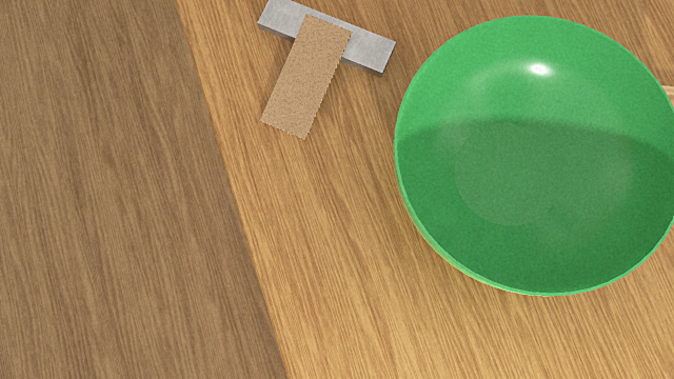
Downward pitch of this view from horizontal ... 78°
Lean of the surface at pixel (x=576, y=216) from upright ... 61°
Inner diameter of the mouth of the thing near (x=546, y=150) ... 227 mm
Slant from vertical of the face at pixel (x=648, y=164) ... 27°
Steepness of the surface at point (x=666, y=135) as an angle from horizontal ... 85°
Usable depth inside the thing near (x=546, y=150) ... 85 mm
